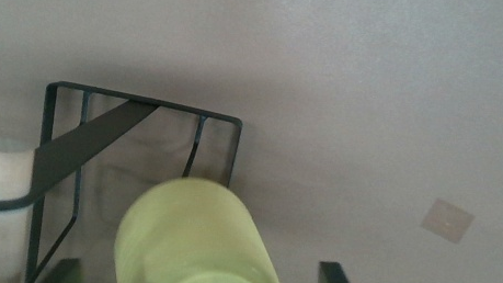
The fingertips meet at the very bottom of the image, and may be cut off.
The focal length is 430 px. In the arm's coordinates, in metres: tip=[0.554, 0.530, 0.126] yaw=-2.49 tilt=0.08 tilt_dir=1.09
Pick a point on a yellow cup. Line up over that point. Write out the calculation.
Yellow cup: pixel (203, 276)
Going straight down, the gripper lands at: (205, 273)
Offset right in the picture: about 0.001 m
Offset up in the picture: about 0.006 m
Picture right, in the arm's axes = (cos(yaw), sin(yaw)) = (cos(-2.49), sin(-2.49)) = (-0.795, -0.606)
Picture up, in the arm's axes = (-sin(yaw), cos(yaw)) = (0.606, -0.795)
Move = offset right * picture right + offset up * picture up = 0.001 * (-0.795, -0.606) + 0.006 * (0.606, -0.795) = (0.003, -0.005) m
New position = tip + move = (0.554, 0.530) + (0.003, -0.005) = (0.557, 0.525) m
Length of the move = sqrt(0.003^2 + (-0.005)^2) = 0.006 m
Lined up already (within 0.02 m)? 0.006 < 0.02, so yes
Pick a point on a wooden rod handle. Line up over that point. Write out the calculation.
Wooden rod handle: pixel (1, 215)
Going straight down, the gripper lands at: (205, 273)
Offset right in the picture: about -0.046 m
Offset up in the picture: about 0.042 m
Picture right, in the arm's axes = (cos(yaw), sin(yaw)) = (cos(-2.49), sin(-2.49)) = (-0.795, -0.606)
Picture up, in the arm's axes = (-sin(yaw), cos(yaw)) = (0.606, -0.795)
Move = offset right * picture right + offset up * picture up = -0.046 * (-0.795, -0.606) + 0.042 * (0.606, -0.795) = (0.062, -0.006) m
New position = tip + move = (0.554, 0.530) + (0.062, -0.006) = (0.616, 0.524) m
Length of the move = sqrt(0.062^2 + (-0.006)^2) = 0.062 m
Lined up already (within 0.02 m)? 0.062 >= 0.02, so no
